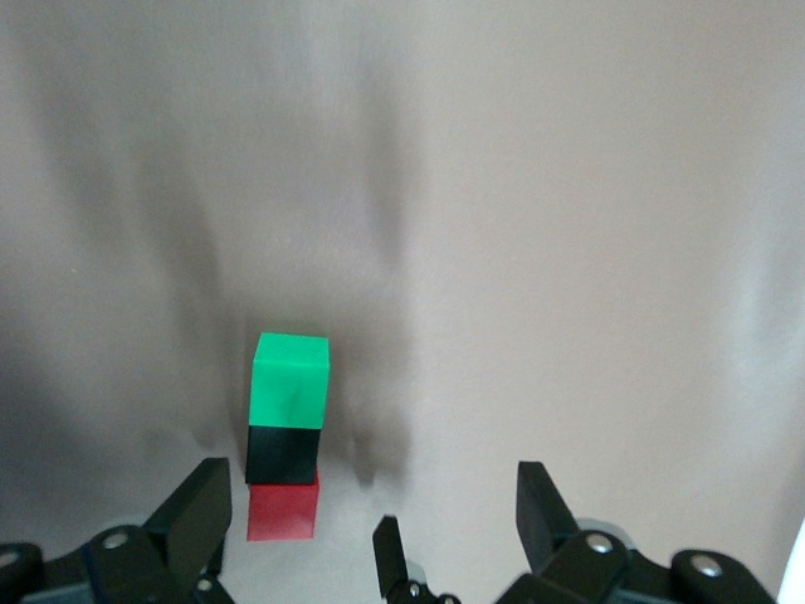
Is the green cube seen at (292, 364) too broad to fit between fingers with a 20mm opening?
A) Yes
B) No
A
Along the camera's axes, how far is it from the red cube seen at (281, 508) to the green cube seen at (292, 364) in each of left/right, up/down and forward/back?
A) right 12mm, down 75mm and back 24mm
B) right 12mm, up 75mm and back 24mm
B
